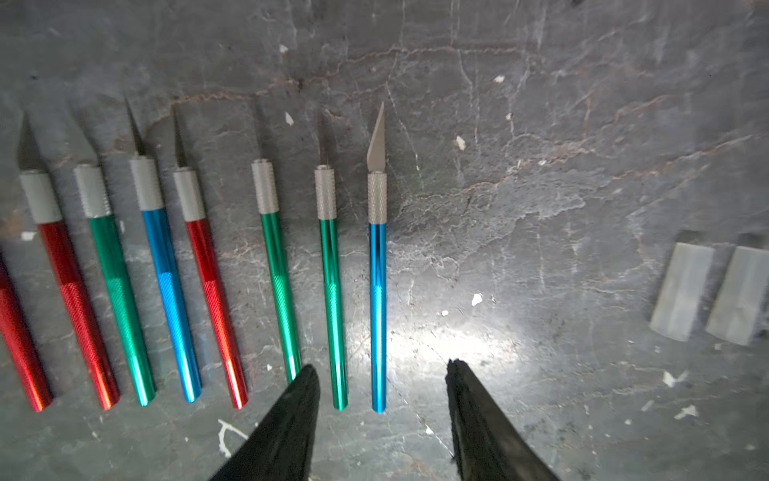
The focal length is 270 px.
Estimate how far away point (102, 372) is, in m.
0.139
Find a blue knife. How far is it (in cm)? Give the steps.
Location: (378, 291)
Edges: (375, 120), (382, 413)
Size in the image = sqrt((382 - 375)**2 + (413 - 120)**2) = 293 px
Actual size ~ 13.6 cm
Distance from the camera = focal length * actual size / size in the image = 270 * 13.6 / 293 = 12.5 cm
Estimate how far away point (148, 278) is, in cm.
13.1
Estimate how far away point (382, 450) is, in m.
0.154
